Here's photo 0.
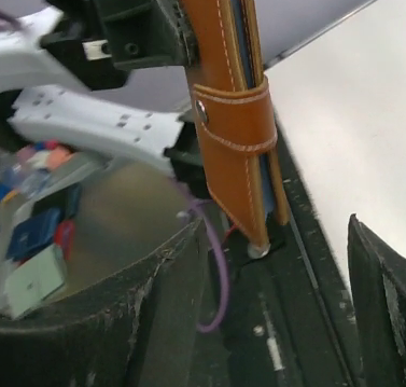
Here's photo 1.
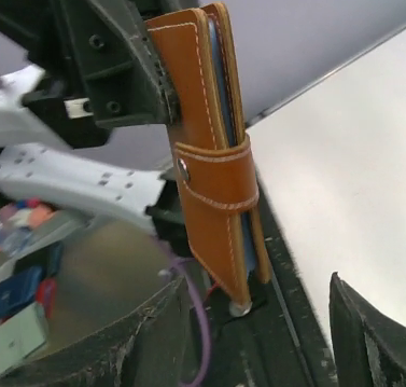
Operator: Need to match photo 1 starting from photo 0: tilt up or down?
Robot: Up
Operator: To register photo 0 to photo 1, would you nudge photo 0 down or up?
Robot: Down
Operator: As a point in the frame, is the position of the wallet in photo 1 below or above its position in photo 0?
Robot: Below
